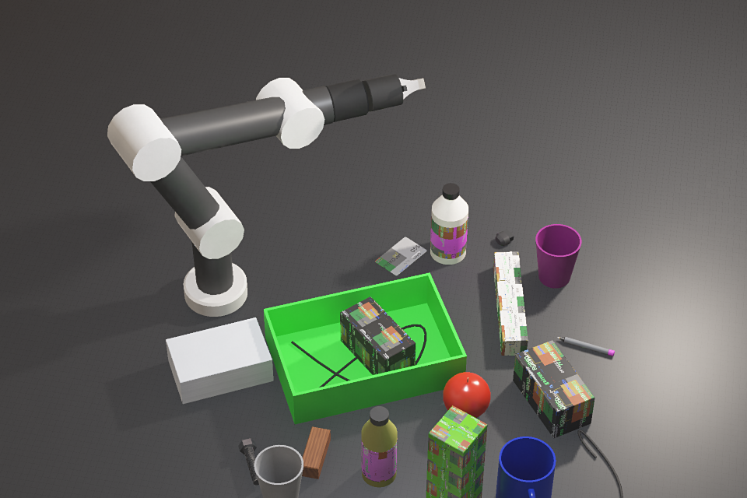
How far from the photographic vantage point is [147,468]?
275.9cm

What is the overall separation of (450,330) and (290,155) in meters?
0.59

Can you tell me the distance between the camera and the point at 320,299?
291.8 cm

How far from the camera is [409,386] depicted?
284.0 cm

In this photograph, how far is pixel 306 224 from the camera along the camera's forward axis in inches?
124.03

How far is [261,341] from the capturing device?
287.3 cm

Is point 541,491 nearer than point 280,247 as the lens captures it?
Yes

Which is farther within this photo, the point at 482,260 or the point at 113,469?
the point at 482,260

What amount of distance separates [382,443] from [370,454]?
33 mm

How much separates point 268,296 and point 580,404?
0.61m

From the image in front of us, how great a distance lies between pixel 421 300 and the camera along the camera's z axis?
3.00 m

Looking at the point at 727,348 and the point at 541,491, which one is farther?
the point at 727,348

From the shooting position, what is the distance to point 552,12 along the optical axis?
11.790 feet

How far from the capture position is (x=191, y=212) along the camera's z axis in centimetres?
281.0

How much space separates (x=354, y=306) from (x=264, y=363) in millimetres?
186

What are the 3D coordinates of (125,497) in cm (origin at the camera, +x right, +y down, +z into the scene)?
(-39.8, 40.0, 271.8)

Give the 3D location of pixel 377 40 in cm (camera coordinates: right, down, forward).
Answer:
(0.9, -43.6, 352.9)
